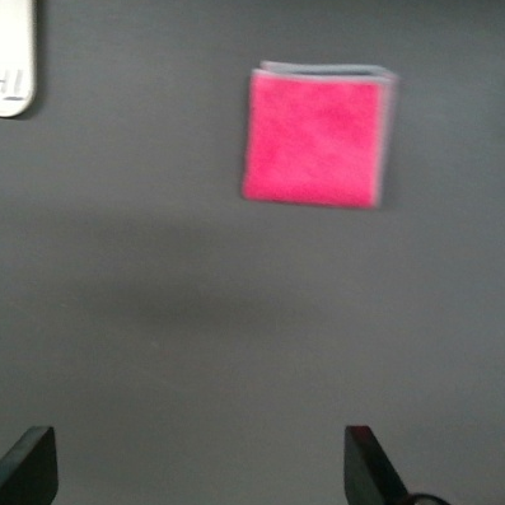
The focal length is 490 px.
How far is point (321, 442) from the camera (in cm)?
53.9
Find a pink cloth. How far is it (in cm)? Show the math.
Pixel: (317, 125)
Edges: (313, 204), (324, 66)
Size in the image = √((324 − 313)² + (204 − 66)²) = 138 px
Physical size ≈ 12.2 cm
Distance = focal length × physical size / size in the image = 490 × 12.2 / 138 = 43.3 cm
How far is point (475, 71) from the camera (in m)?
0.416
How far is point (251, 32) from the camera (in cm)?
44.2
